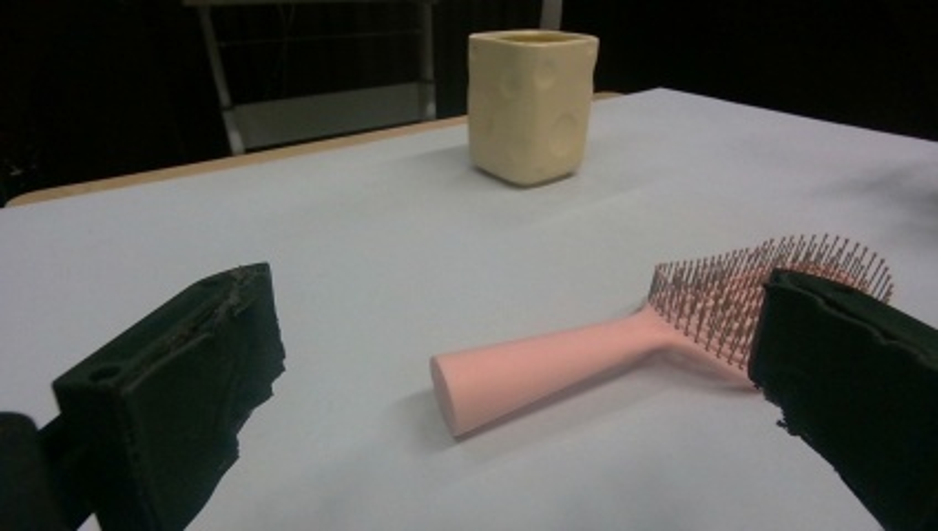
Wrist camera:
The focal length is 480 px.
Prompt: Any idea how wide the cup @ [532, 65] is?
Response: 97 millimeters

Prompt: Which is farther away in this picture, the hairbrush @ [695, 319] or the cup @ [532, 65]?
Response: The cup

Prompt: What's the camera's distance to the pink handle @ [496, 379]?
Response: 179 millimeters

